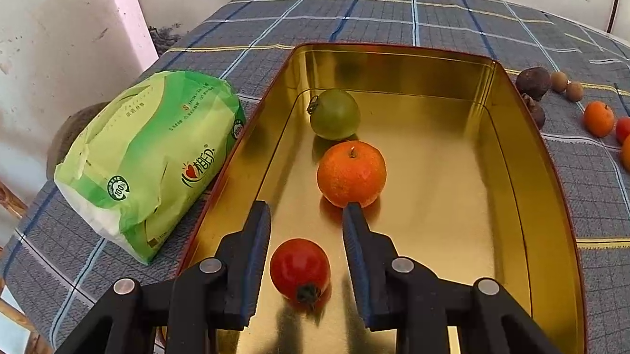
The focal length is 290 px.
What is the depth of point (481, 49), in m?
0.32
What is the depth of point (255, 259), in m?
0.09
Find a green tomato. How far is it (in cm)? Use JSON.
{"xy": [335, 115], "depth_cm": 20.1}
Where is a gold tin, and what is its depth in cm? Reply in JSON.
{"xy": [542, 193], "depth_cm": 12.5}
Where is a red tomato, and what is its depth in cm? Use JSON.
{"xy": [300, 269], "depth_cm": 12.1}
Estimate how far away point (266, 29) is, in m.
0.41
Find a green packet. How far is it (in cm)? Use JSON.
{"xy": [143, 160], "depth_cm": 15.6}
